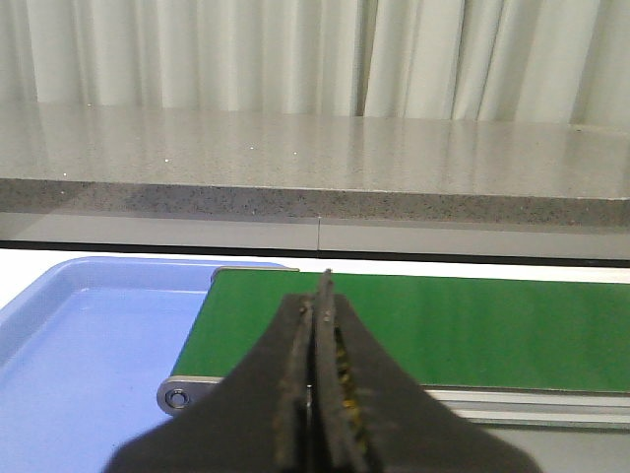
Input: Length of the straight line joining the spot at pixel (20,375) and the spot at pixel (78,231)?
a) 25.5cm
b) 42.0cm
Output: a
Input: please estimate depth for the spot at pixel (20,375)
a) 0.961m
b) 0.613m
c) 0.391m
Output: c
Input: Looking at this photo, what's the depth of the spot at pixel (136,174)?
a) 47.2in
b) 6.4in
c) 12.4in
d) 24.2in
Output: d
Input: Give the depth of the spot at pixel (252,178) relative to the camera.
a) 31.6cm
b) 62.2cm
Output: b
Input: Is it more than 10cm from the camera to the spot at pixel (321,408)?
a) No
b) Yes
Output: a
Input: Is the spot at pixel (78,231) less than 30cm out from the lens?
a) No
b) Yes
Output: a
